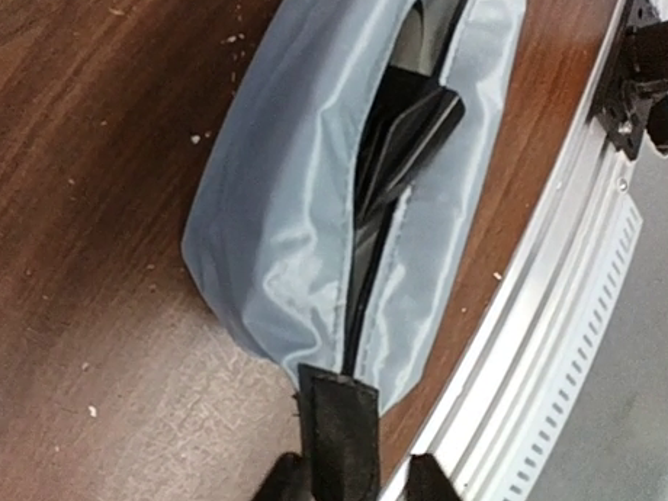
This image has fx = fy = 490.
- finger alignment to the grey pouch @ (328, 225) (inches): left 0.3; up 1.4
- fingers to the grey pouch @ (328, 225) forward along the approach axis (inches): 1.9
